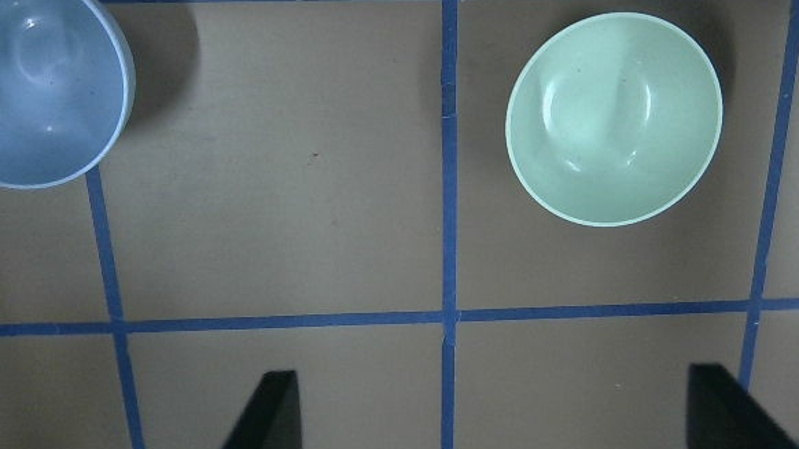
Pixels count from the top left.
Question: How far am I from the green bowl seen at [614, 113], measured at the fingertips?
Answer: 31.6cm

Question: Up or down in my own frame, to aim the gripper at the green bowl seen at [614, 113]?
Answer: up

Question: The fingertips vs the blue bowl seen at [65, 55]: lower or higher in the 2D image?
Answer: lower

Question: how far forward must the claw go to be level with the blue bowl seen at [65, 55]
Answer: 25.8cm

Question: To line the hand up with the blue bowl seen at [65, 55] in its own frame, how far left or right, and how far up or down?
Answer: 25.4cm to the left and 9.1cm up

